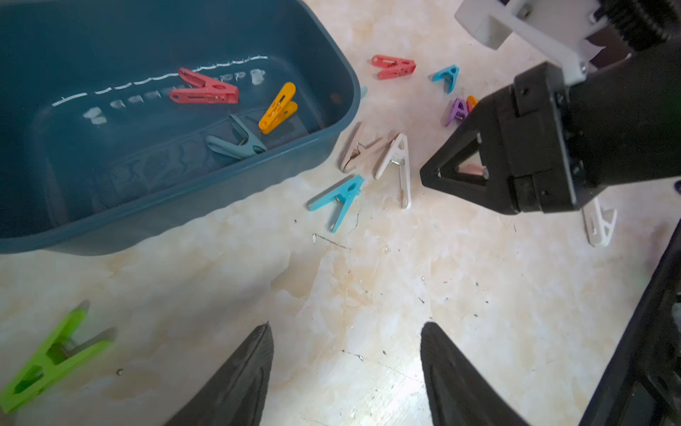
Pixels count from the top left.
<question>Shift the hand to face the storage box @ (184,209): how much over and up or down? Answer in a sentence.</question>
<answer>The gripper is lined up with the storage box @ (184,209) once it moves 10.5 cm left and 1.4 cm up.</answer>
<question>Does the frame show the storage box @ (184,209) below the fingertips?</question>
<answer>No.</answer>
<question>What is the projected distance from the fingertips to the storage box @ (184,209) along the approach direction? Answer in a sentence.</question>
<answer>In the gripper's forward direction, the gap from the tips to the storage box @ (184,209) measures 7.8 cm.</answer>
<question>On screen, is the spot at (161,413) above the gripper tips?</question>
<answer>No.</answer>
